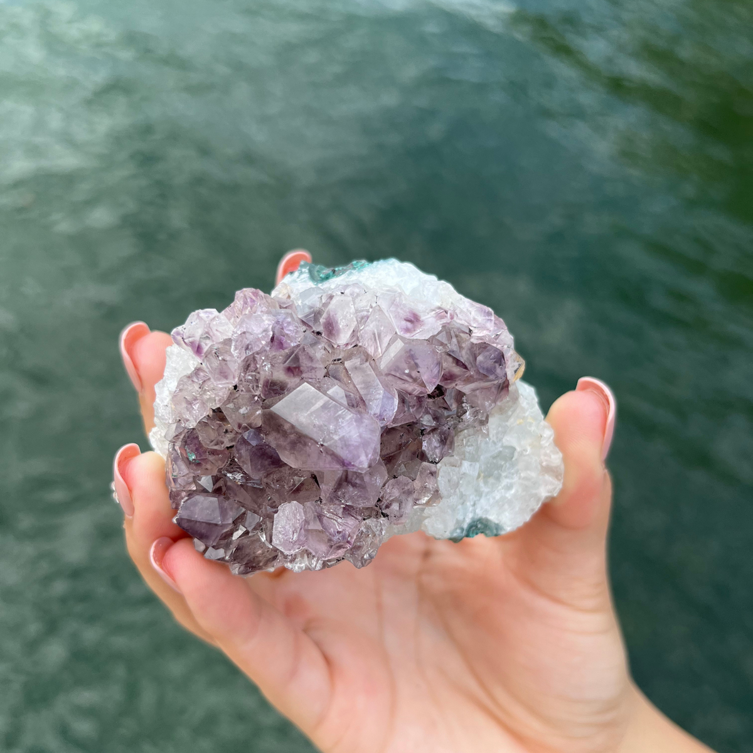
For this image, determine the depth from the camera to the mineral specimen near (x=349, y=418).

roughly 9 inches

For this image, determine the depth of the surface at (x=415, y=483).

roughly 10 inches

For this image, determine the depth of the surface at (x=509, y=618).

roughly 12 inches

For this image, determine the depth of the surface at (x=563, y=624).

roughly 11 inches

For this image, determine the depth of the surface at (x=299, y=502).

roughly 10 inches

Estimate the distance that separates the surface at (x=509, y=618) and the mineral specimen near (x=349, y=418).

roughly 4 inches

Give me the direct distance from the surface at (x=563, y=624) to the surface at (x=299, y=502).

roughly 3 inches

